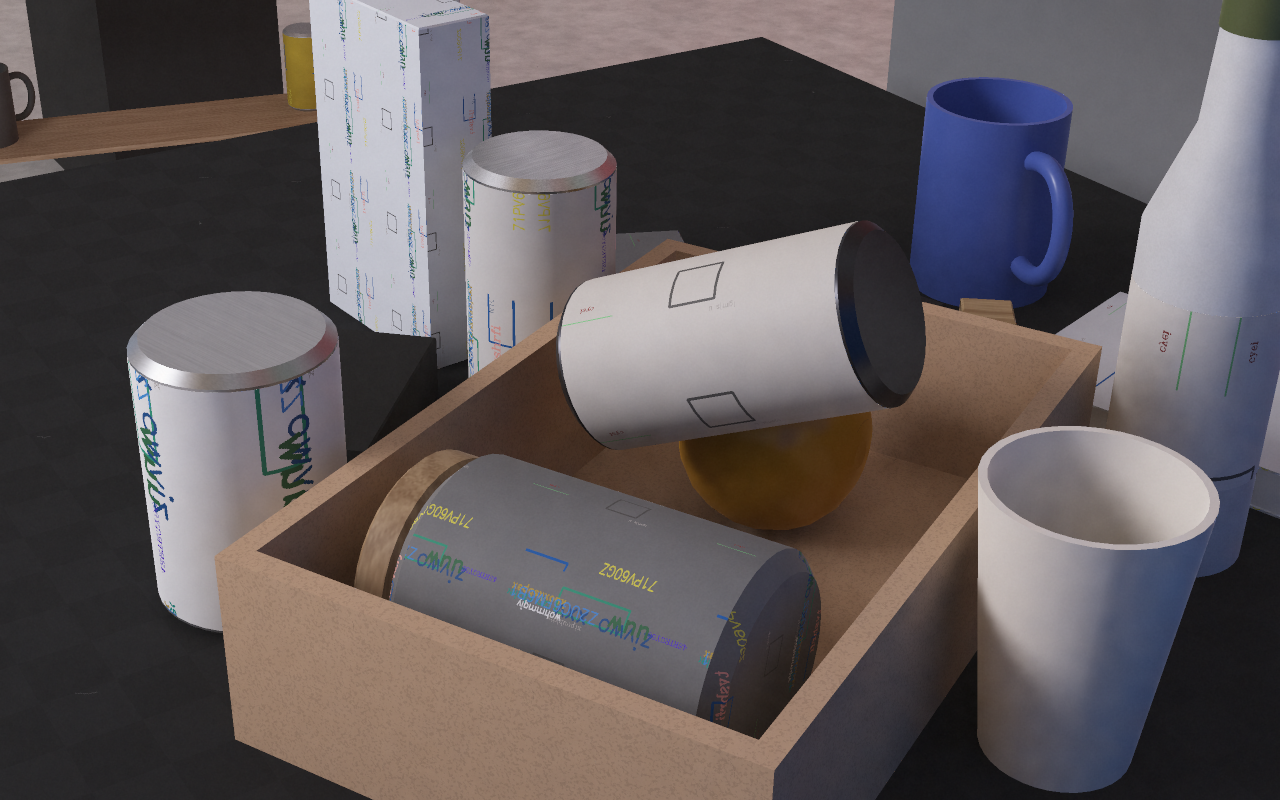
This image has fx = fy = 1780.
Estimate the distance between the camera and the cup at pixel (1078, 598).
54.5 centimetres
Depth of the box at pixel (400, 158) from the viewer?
80.8 centimetres
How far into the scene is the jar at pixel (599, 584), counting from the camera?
55.2 centimetres
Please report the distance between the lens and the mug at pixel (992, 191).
88.5 centimetres
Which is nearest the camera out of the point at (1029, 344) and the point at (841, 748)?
The point at (841, 748)
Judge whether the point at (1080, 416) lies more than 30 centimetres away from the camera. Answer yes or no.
Yes
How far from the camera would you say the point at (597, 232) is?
75.4 centimetres
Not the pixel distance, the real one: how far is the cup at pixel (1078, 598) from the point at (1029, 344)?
19.6 centimetres
